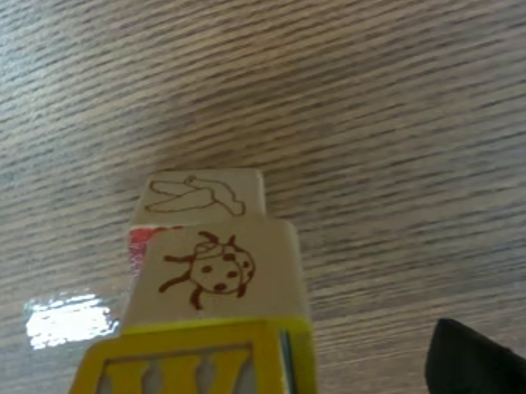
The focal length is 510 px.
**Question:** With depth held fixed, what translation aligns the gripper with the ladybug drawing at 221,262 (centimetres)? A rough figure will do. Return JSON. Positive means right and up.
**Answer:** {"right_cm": 1, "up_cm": 2}

